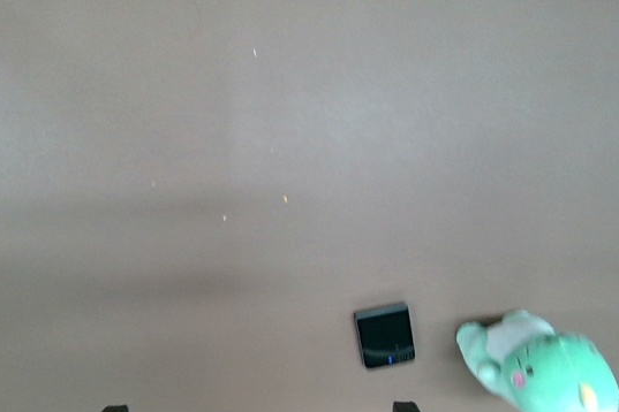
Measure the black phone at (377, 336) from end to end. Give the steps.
Actual size ≈ 7.2 cm
Opposite edges: (358, 340), (410, 330)
Size in pixels = √((410 − 358)² + (340 − 330)²) = 53 px
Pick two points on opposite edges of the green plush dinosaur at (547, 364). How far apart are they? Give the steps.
Actual size ≈ 10.0 cm
Opposite edges: (513, 406), (573, 334)
Size in pixels = √((573 − 513)² + (406 − 334)²) = 94 px
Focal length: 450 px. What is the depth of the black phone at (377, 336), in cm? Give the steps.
Distance from the camera = focal length × actual size / size in pixels = 450 × 7.2 / 53 = 61.1 cm
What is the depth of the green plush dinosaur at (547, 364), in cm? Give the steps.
Distance from the camera = focal length × actual size / size in pixels = 450 × 10.0 / 94 = 47.9 cm
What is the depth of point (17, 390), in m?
0.615
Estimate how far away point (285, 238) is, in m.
0.577
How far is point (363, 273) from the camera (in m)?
0.589
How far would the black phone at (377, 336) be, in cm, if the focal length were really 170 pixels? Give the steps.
Distance from the camera = focal length × actual size / size in pixels = 170 × 7.2 / 53 = 23.1 cm
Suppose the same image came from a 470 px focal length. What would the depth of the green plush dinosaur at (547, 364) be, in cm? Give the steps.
Distance from the camera = focal length × actual size / size in pixels = 470 × 10.0 / 94 = 50.0 cm
